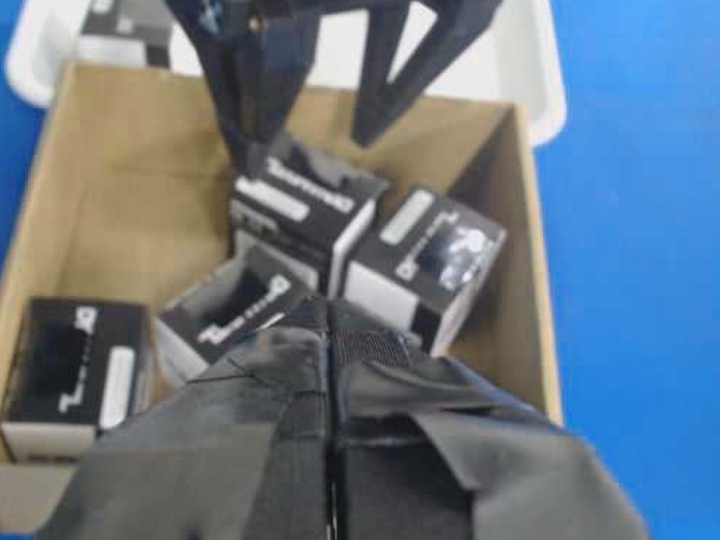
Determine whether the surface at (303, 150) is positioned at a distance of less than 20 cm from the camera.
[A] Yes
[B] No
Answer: B
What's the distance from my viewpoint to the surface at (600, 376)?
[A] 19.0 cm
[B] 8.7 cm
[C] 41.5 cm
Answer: C
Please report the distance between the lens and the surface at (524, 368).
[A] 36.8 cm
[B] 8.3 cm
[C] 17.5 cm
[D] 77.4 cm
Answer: A
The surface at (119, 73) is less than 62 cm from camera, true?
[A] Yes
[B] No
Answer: A
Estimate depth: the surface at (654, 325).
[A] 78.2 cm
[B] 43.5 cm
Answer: B
